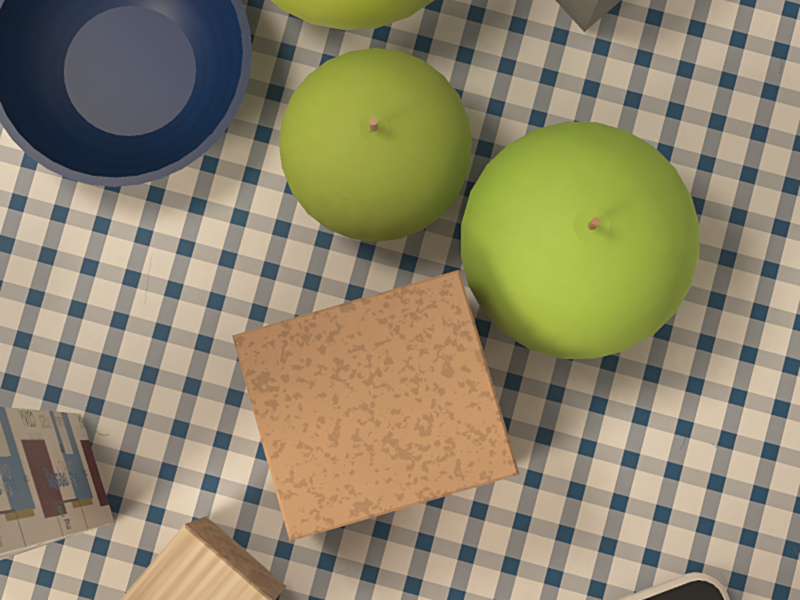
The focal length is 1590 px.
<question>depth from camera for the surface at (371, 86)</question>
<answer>49.7 cm.</answer>
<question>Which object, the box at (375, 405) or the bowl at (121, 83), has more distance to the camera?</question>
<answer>The bowl.</answer>
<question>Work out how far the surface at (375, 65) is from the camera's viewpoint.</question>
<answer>50.2 cm.</answer>
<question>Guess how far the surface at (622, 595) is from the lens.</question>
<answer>53.8 cm.</answer>
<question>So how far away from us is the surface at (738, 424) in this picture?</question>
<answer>54.3 cm.</answer>
